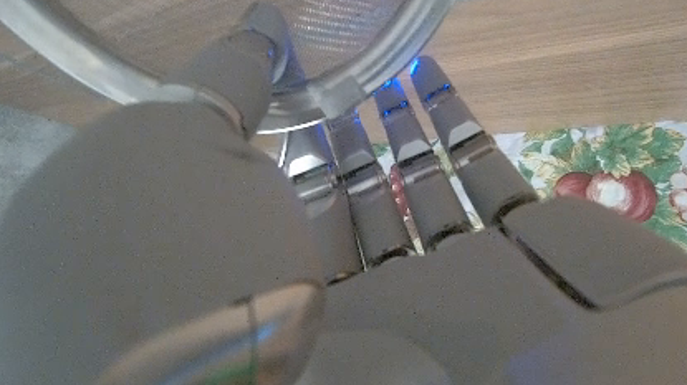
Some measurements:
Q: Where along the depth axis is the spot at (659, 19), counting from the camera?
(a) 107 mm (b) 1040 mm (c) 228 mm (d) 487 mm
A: c
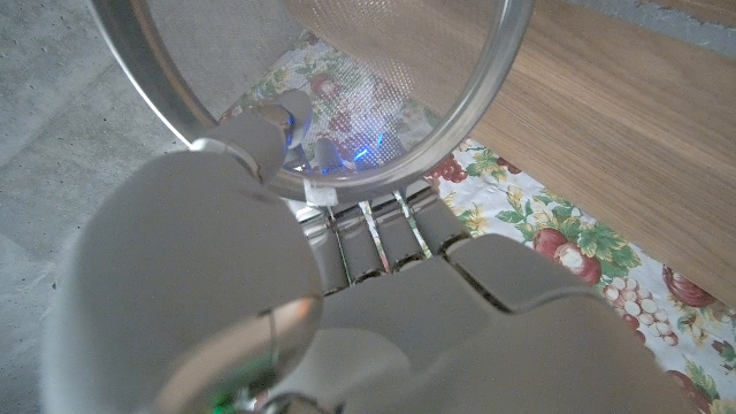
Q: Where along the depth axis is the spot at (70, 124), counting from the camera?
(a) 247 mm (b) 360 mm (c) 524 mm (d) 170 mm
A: c
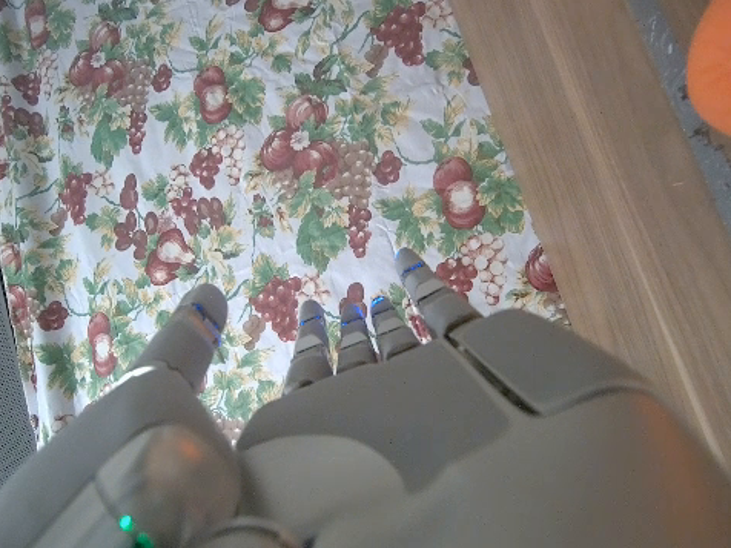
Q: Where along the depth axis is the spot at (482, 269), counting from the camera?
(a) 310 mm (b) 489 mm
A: b
